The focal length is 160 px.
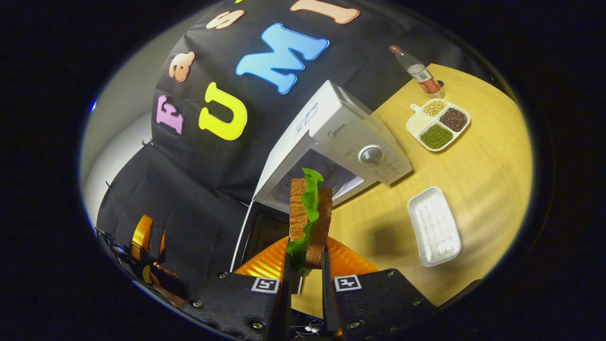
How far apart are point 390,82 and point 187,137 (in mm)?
1124

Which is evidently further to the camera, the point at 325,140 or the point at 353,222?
the point at 353,222

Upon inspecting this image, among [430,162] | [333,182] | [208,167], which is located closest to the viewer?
[430,162]

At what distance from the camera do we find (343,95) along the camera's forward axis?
0.262m

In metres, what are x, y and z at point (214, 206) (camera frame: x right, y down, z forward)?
(-0.647, 0.273, 0.940)

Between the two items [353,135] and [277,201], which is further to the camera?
[277,201]

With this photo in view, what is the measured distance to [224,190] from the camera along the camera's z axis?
95.5 cm

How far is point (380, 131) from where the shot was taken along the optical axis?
24.7cm

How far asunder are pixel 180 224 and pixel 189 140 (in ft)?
2.822

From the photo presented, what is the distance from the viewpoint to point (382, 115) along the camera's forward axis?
475mm

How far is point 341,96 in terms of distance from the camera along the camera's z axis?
244 mm

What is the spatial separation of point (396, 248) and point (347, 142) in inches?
10.56

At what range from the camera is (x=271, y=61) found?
1.439 ft

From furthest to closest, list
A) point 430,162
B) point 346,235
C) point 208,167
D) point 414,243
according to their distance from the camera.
point 208,167 → point 346,235 → point 430,162 → point 414,243

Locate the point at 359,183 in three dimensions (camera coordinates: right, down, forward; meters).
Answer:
(0.150, 0.032, 0.388)

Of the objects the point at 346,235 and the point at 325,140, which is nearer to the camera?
the point at 325,140

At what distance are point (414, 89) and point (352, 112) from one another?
0.412 m

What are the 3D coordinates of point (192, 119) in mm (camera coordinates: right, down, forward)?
(-630, -349, 631)

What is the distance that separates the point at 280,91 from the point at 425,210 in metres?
0.659

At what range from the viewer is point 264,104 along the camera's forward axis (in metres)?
0.584

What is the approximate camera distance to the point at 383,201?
0.336m

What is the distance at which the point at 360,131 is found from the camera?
0.234 metres

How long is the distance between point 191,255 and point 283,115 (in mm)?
1541
